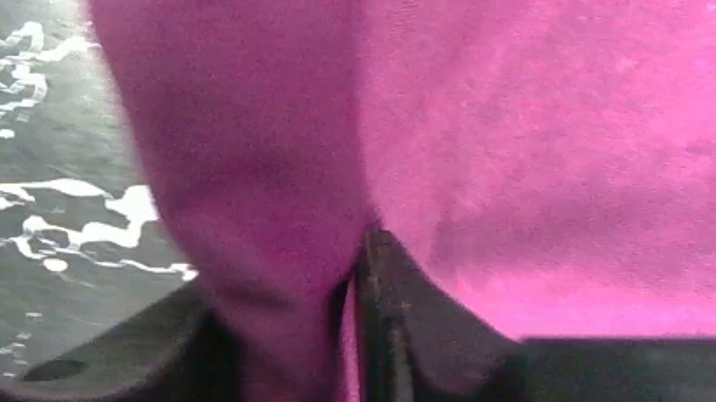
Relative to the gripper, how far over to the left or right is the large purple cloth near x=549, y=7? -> Something like 53 millimeters to the right.
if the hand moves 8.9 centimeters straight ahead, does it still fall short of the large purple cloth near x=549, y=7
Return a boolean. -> False
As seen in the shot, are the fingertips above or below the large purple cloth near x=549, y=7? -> The fingertips appear below the large purple cloth near x=549, y=7 in the shot.
